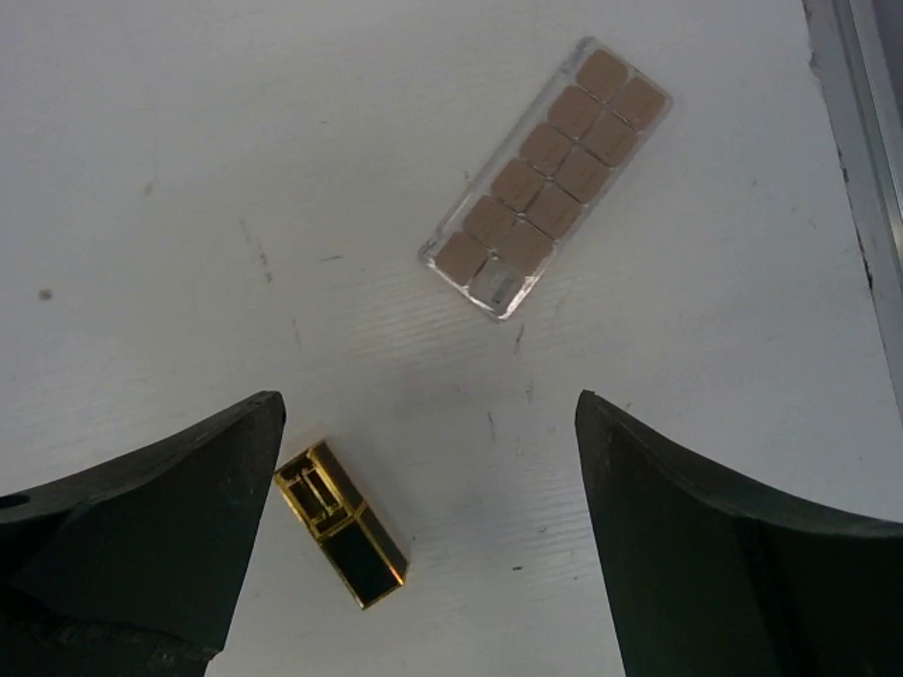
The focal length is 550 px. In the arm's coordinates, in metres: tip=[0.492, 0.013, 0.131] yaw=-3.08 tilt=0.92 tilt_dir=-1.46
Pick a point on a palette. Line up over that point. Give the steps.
Palette: pixel (597, 112)
Where the gripper would land: (452, 389)
Offset right in the image ≈ 0.065 m
Offset up in the image ≈ 0.127 m
Image right, in the arm's axes = (cos(yaw), sin(yaw)) = (cos(-3.08), sin(-3.08)) = (-0.998, -0.062)
Image up, in the arm's axes = (-sin(yaw), cos(yaw)) = (0.062, -0.998)
Move = offset right * image right + offset up * image up = 0.065 * (-0.998, -0.062) + 0.127 * (0.062, -0.998) = (-0.057, -0.131) m
Target = tip + move = (0.492, 0.013) + (-0.057, -0.131) = (0.435, -0.118) m
Length of the move = sqrt((-0.057)^2 + (-0.131)^2) = 0.143 m
Lined up before the move (within 0.02 m)? 0.143 >= 0.02, so no
